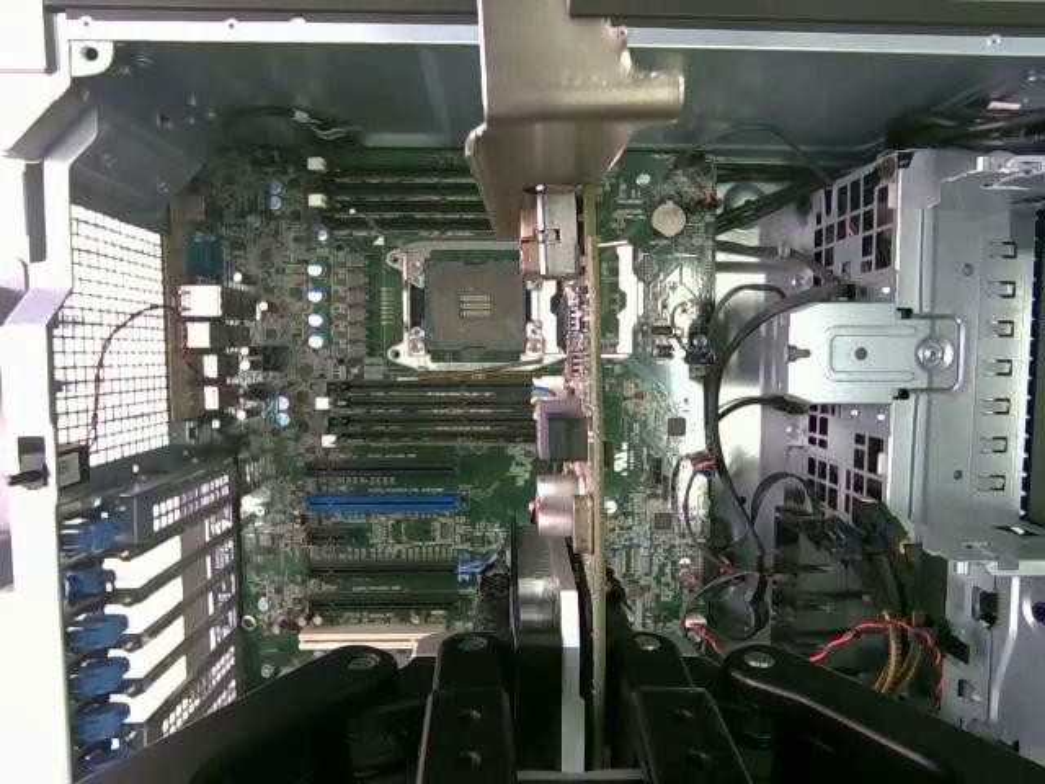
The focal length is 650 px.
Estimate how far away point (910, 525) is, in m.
0.32
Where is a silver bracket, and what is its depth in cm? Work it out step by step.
Position in the image: (854, 351)
Endpoints: (789, 353), (959, 353)
Span in the image = 959 - 789 = 170 px
True span ~ 8.4 cm
Depth = focal length * true span / span in the image = 650 * 8.4 / 170 = 32.1 cm
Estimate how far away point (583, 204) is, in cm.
11.5
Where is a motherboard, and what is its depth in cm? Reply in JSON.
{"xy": [397, 366], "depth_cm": 38.1}
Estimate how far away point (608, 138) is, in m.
0.10
